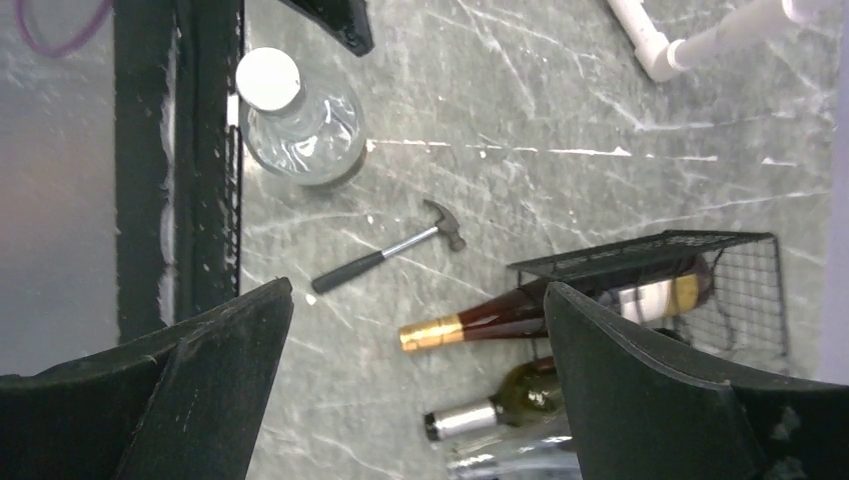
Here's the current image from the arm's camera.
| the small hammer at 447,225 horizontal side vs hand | right |
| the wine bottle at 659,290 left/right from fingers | 23.0 cm to the right |
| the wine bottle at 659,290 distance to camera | 42.7 cm |
